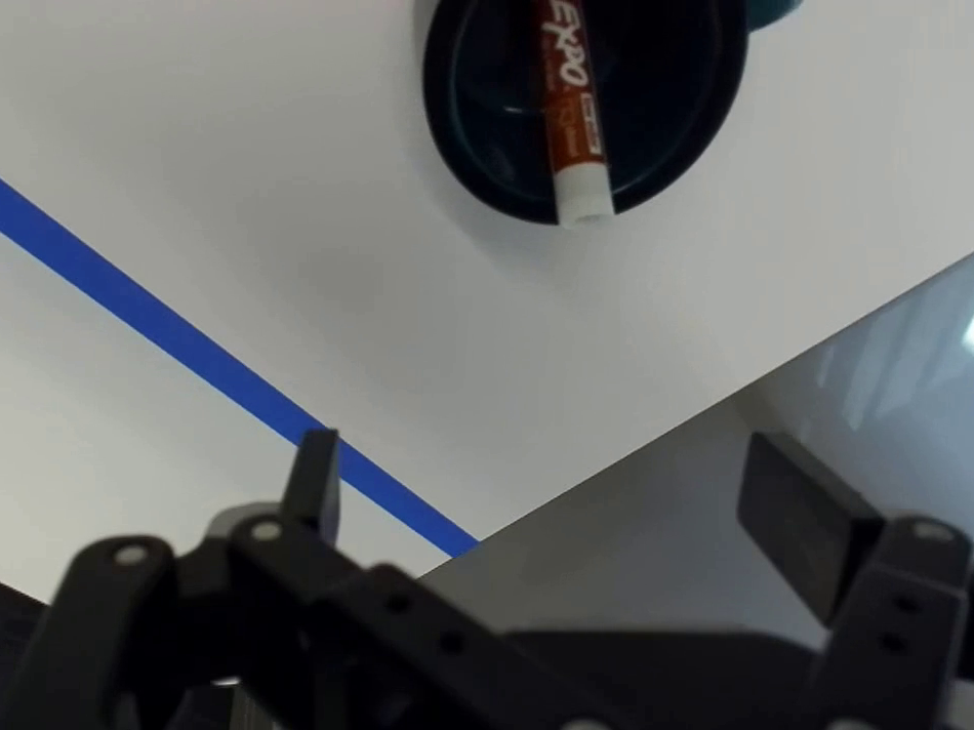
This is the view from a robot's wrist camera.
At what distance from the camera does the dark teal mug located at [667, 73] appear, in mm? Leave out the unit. 265
